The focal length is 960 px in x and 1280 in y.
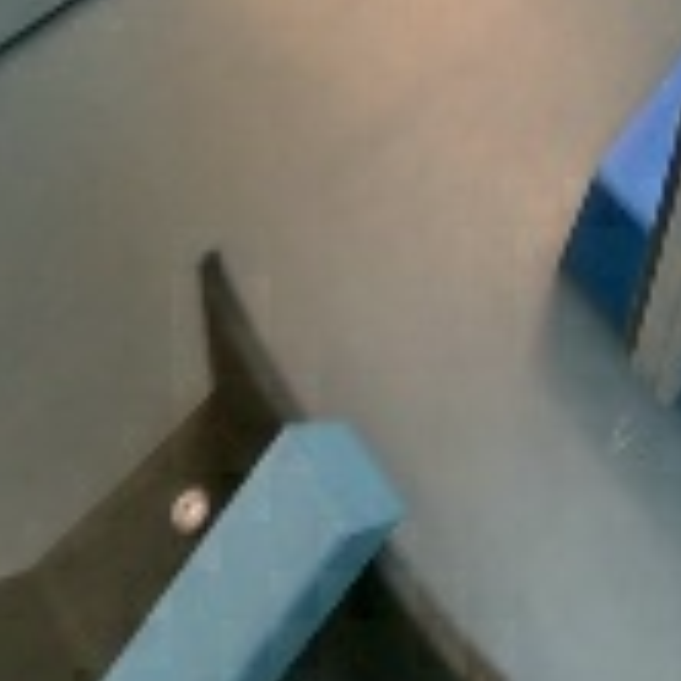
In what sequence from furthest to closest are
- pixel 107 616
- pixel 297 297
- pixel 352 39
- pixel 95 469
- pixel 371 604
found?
pixel 352 39
pixel 297 297
pixel 95 469
pixel 107 616
pixel 371 604

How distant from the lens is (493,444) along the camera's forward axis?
33.7 cm

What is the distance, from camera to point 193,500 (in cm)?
31.1

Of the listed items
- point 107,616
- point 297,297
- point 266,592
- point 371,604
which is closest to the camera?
point 266,592

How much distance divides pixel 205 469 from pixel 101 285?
69 mm

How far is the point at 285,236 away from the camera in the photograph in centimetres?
36.0

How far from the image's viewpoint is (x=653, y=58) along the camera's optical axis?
40.0 cm

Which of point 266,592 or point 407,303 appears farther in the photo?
point 407,303

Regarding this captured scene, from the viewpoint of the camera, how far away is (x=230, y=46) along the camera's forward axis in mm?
387

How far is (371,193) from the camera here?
369 millimetres

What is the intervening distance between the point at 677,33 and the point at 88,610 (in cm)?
29.6

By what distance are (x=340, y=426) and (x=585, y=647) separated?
11.6 centimetres

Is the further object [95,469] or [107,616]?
[95,469]

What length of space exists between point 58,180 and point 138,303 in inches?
1.97

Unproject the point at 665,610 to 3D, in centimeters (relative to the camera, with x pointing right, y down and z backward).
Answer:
(11.0, 6.8, -32.0)

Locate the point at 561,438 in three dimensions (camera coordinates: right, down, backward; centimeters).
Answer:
(7.9, 2.6, -33.9)

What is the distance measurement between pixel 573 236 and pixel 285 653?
0.163 meters

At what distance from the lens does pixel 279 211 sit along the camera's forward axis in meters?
0.363

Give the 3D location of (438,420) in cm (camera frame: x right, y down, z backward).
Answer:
(3.5, 2.1, -33.9)

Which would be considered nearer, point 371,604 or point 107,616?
point 371,604

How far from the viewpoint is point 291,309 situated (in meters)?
0.350

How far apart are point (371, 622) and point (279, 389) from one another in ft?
0.204

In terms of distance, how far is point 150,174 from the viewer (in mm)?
365
